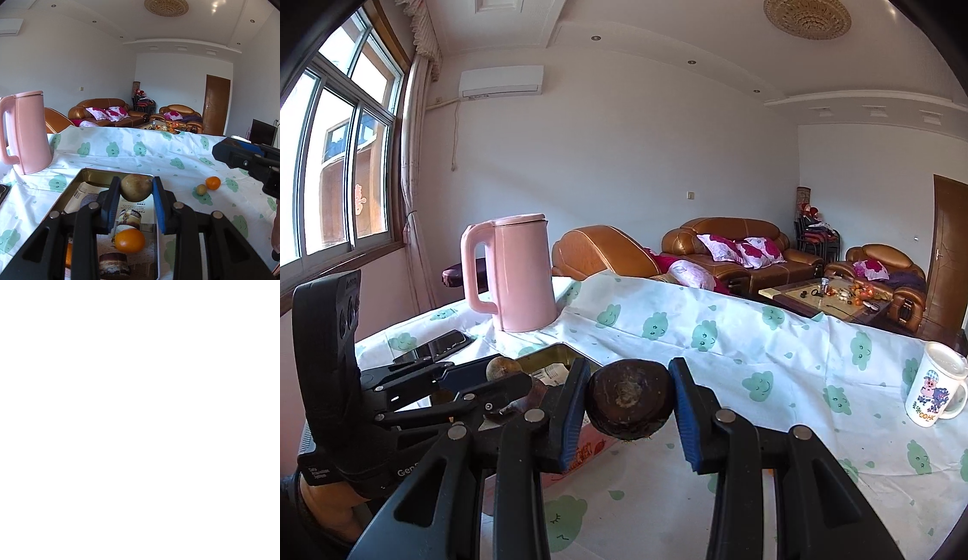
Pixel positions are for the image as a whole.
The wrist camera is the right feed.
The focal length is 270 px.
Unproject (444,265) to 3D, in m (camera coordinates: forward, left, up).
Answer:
(1.991, 1.689, 0.279)

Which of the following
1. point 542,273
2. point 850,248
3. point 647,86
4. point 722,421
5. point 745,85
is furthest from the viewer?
point 850,248

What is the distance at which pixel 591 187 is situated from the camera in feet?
7.928

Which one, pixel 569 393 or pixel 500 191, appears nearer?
pixel 569 393

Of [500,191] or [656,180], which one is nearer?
[500,191]

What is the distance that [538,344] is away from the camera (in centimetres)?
41.9

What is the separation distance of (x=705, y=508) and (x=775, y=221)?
14.139 feet

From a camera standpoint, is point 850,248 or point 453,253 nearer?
point 453,253

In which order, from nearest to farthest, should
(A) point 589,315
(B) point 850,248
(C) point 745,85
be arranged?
1. (A) point 589,315
2. (C) point 745,85
3. (B) point 850,248

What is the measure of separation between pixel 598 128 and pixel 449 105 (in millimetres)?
1547

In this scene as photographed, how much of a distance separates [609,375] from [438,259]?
2549mm

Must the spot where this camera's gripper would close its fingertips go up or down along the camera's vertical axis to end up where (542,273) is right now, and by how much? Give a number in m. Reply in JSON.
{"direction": "up", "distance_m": 0.080}

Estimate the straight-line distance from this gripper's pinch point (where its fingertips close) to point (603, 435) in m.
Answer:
0.138

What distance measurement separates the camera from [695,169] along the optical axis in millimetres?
2816

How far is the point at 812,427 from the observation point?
22.1 cm

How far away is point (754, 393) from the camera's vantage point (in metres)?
0.304

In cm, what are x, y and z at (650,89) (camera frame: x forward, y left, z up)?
(229.4, -26.4, 232.5)

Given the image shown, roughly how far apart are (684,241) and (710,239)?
26.6cm

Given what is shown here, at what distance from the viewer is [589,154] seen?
2301 millimetres

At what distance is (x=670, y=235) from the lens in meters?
2.789

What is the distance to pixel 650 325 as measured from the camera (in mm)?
478

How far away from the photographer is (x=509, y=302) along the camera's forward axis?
0.460 m

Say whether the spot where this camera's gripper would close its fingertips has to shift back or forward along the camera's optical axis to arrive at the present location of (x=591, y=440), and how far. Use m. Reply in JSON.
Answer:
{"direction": "forward", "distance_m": 0.085}

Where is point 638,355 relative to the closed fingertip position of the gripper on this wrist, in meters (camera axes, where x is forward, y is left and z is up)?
(0.277, -0.015, -0.054)

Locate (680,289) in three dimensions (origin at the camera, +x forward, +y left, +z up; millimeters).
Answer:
(502, -103, 14)

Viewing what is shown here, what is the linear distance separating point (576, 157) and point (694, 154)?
1429 millimetres

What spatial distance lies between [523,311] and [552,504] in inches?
14.34
